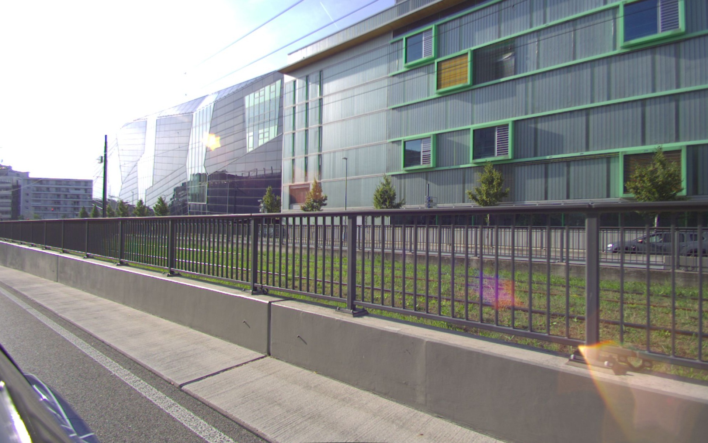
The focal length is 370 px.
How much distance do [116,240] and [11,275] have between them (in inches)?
366

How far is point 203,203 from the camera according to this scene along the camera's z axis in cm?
6743

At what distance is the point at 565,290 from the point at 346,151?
128 feet

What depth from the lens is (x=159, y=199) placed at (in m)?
69.0

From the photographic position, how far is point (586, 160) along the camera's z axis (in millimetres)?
28728

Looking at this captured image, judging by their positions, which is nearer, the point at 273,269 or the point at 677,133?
the point at 273,269

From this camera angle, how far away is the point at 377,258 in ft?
46.3

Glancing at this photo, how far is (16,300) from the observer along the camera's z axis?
8.08m

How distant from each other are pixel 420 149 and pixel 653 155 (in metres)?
18.6

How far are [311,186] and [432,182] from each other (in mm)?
17737

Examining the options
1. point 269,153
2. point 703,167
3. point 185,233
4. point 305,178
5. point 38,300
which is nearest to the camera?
point 185,233

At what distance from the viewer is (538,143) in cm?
3105

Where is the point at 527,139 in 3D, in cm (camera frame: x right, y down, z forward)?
(1540, -673, 3167)

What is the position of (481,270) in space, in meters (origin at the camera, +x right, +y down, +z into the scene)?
(4.09, 1.51, 11.33)

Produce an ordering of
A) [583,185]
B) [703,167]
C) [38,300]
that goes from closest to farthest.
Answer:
[38,300], [703,167], [583,185]

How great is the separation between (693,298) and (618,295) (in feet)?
3.65

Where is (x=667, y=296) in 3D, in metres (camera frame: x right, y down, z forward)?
(6.11, 1.43, 7.04)

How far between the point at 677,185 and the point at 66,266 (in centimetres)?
3001

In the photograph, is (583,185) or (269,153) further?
(269,153)

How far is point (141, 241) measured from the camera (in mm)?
7228

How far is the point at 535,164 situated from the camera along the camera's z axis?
31.1 metres

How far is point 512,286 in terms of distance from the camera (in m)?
8.35

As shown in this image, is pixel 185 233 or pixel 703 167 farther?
pixel 703 167
